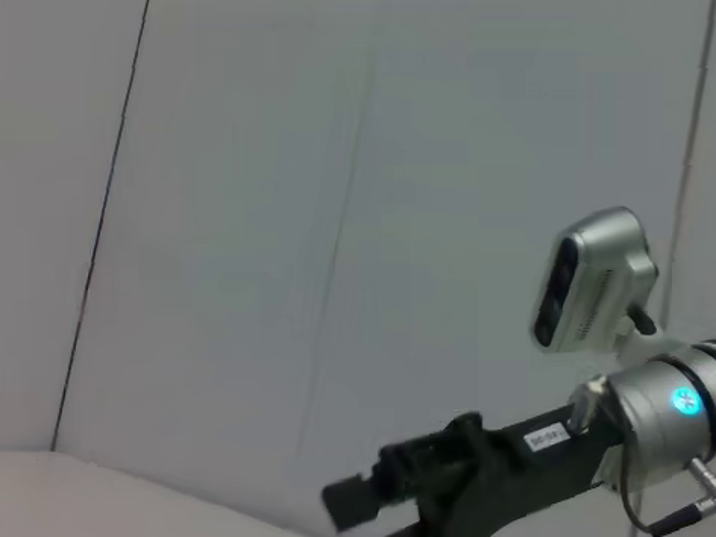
1. Can you tell if the spot at (301, 337) is more than 2 metres away from the camera?
[a] Yes
[b] No
[b]
2. Estimate how far the spot at (129, 363) lies from the spot at (301, 337) in the physical scene.
[a] 0.079 metres
[b] 0.498 metres
[c] 0.146 metres
[d] 0.270 metres
[d]
3. From where the camera stands, is the spot at (67, 56) or the spot at (390, 369) closer?
[a] the spot at (390, 369)
[b] the spot at (67, 56)
[a]
4. Can you tell me which is farther away, the spot at (96, 340) or the spot at (364, 416)?
[a] the spot at (96, 340)
[b] the spot at (364, 416)
[a]
5. What's the distance to the spot at (129, 363) from the camera position?
[a] 1.226 metres
[b] 0.772 metres
[a]
